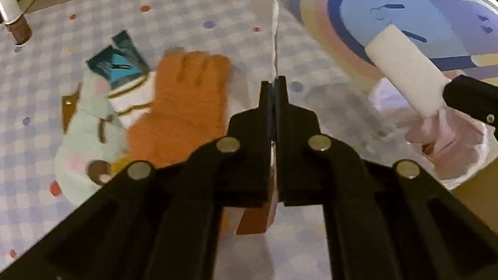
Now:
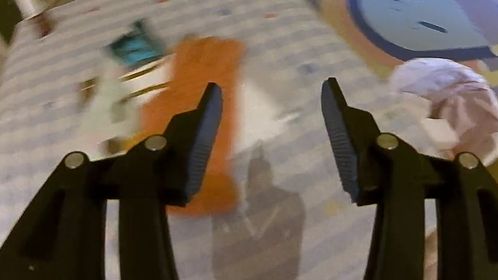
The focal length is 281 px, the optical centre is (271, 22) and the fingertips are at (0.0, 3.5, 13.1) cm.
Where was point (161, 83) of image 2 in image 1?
[146, 102]
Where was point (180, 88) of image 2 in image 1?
[165, 109]
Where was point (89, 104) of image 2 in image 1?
[71, 121]
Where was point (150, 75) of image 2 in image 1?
[135, 94]
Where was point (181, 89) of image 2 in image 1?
[166, 111]
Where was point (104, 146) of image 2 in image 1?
[87, 169]
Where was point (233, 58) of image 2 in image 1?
[219, 77]
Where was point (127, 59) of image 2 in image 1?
[110, 75]
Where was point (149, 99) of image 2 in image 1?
[134, 119]
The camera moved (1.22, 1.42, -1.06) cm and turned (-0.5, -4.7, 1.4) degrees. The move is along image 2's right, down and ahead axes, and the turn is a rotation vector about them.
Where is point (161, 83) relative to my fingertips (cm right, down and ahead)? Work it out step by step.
Same point in image 1: (146, 102)
Lens distortion: too large to triangulate
Depth by eye ≈ 24.0 cm
Right of the camera ≈ -10.1 cm
Down from the camera ≈ 5.5 cm
From the fingertips = (right, down, depth) - fingertips = (-10.1, 5.5, 24.0) - (0.0, 3.5, 13.1) = (-10.1, 2.0, 10.9) cm
Between the fingers? no
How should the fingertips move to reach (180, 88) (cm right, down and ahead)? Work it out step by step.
Same point in image 1: (165, 109)
Lens distortion: too large to triangulate
Depth by eye ≈ 22.9 cm
Right of the camera ≈ -7.8 cm
Down from the camera ≈ 5.7 cm
From the fingertips = (right, down, depth) - fingertips = (-7.8, 5.7, 22.9) - (0.0, 3.5, 13.1) = (-7.8, 2.2, 9.8) cm
Between the fingers? no
